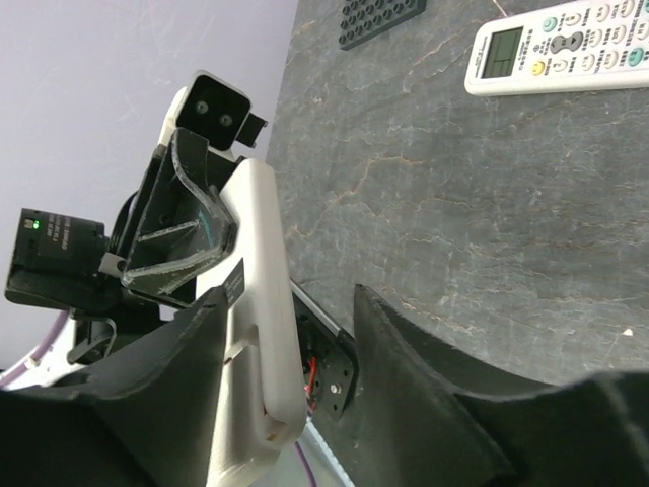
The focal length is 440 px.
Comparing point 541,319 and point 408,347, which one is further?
point 541,319

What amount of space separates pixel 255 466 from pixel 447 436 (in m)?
0.087

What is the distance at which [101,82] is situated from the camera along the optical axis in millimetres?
590

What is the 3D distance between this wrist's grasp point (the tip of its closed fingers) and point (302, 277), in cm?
40.0

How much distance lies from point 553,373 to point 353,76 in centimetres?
35.6

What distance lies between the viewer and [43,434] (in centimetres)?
4.2

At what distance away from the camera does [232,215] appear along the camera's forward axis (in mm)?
189

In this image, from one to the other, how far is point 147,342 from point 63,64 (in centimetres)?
62.2

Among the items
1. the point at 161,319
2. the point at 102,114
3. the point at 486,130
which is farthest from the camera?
the point at 102,114

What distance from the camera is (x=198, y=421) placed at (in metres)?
0.096

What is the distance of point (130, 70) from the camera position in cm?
60.1

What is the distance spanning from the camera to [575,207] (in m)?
0.268

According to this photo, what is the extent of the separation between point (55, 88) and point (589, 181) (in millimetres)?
625

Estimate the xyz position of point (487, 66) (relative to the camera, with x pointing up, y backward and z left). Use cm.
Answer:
(12.1, -30.6, -11.0)

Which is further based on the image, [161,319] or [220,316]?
[161,319]

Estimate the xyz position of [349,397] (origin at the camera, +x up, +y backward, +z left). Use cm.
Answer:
(-15.0, -43.0, -2.4)

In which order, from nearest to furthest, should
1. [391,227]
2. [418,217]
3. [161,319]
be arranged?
1. [161,319]
2. [418,217]
3. [391,227]

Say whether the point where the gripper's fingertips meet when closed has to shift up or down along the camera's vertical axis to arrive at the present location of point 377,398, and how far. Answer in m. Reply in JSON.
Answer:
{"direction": "down", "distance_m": 0.018}

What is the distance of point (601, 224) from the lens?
10.04 inches

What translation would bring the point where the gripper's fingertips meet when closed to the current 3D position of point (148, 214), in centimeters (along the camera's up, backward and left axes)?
(3.3, -8.4, 8.4)

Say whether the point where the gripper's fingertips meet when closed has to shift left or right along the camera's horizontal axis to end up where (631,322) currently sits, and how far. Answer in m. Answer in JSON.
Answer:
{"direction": "right", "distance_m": 0.171}

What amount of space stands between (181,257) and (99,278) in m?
0.122

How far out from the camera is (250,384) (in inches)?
5.11

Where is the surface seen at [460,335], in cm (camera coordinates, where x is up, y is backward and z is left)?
(-6.8, -33.1, -10.0)

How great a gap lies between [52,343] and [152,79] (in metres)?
0.406

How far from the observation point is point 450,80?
14.25 inches

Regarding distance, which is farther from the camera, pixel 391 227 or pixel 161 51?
pixel 161 51
